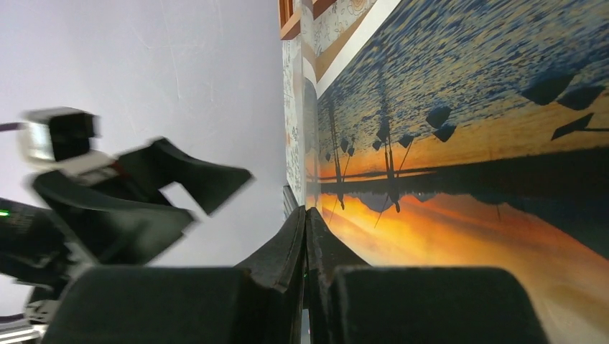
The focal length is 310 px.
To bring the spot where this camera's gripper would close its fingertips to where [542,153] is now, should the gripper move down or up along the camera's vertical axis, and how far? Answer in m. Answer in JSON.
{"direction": "up", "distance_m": 0.026}

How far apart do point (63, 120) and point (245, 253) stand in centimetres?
61.8

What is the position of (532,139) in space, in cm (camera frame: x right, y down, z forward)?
(7.9, -1.3, 10.7)

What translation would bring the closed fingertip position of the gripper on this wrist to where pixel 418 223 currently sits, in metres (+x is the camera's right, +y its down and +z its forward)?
(0.067, 0.011, 0.037)

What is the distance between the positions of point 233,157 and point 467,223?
62.5cm

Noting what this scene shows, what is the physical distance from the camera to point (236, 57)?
63.7 cm

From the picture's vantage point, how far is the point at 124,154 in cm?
30.5

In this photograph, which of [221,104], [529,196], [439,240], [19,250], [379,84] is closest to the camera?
[529,196]

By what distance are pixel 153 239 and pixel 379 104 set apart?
0.187 meters

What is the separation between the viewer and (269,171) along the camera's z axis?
75.1 cm

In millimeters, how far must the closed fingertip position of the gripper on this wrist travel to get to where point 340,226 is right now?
191

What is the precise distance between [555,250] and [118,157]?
33.3 cm

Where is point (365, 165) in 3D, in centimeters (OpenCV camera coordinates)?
(4.7, -0.9, 25.5)

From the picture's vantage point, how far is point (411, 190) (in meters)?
0.189

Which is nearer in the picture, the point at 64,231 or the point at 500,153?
the point at 500,153

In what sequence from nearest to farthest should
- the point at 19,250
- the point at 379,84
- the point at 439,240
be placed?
1. the point at 439,240
2. the point at 379,84
3. the point at 19,250

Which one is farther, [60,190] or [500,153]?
[60,190]

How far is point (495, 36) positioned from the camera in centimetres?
11.7

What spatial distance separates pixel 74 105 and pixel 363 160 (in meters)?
0.621

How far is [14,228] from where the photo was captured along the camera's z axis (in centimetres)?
26.6

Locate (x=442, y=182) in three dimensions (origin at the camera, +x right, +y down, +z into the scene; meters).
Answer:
(0.070, 0.004, 0.160)

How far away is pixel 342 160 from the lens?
311mm

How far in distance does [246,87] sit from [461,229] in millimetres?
593

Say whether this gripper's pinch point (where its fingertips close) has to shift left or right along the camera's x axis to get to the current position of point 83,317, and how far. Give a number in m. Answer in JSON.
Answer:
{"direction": "left", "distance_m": 0.022}

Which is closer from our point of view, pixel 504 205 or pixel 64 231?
pixel 504 205

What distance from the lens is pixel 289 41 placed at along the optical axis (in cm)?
51.9

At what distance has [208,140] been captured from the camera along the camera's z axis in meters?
0.688
